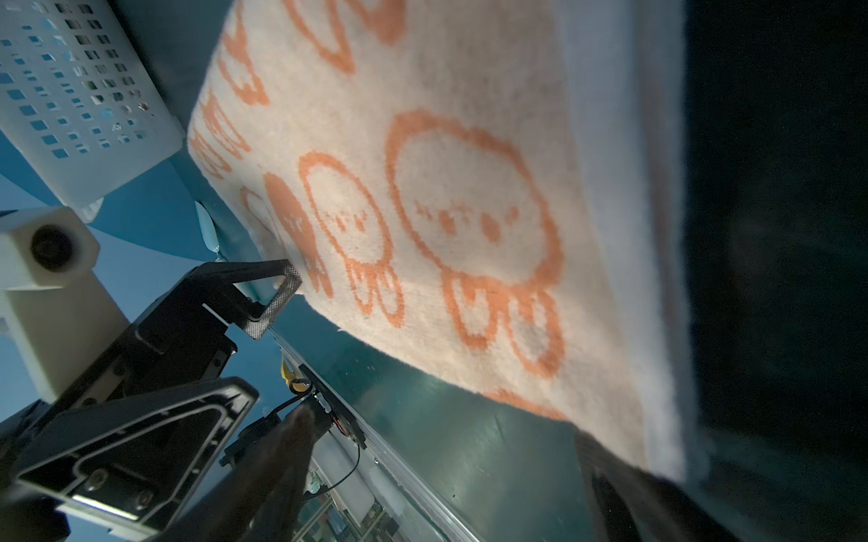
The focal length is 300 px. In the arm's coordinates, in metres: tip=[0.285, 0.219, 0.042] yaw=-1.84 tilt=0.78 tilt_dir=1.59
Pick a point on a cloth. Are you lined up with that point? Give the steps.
Cloth: at (441, 151)
Where the gripper would land, going straight down: (473, 377)
Offset right in the picture ≈ -0.014 m
Offset up in the picture ≈ 0.072 m
Picture right, in the arm's axes = (cos(yaw), sin(yaw)) = (cos(-1.84), sin(-1.84)) = (-0.266, -0.964)
Picture up, in the arm's axes = (-sin(yaw), cos(yaw)) = (0.964, -0.266)
Move = offset right · picture right + offset up · picture up = -0.014 · (-0.266, -0.964) + 0.072 · (0.964, -0.266) = (0.073, -0.006) m
New position = tip + move = (0.285, 0.219) + (0.073, -0.006) = (0.358, 0.213) m
Distance to move = √(0.073² + (-0.006)²) = 0.073 m
Lined up (within 0.02 m)? 0.073 ≥ 0.02, so no
